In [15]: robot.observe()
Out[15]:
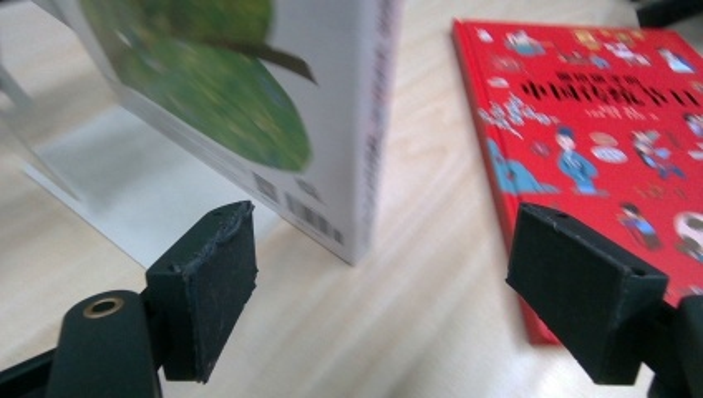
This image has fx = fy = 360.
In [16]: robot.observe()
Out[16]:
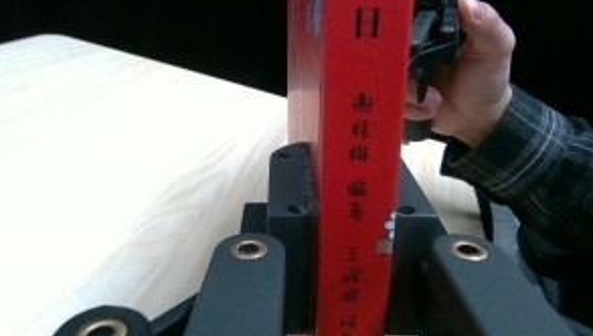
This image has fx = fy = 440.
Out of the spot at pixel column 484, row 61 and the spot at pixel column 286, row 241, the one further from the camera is the spot at pixel column 484, row 61.
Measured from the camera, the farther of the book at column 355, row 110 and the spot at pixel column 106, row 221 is the spot at pixel column 106, row 221.
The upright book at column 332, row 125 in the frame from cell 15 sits 101 millimetres from the camera.
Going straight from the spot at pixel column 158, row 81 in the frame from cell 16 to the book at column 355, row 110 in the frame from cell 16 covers 521 millimetres.
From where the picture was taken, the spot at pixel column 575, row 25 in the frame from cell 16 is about 1031 millimetres away.
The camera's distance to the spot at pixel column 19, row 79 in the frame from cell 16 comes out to 471 millimetres.
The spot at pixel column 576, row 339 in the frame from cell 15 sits 76 millimetres from the camera.
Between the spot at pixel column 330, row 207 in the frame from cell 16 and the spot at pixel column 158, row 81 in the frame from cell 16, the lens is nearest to the spot at pixel column 330, row 207 in the frame from cell 16.
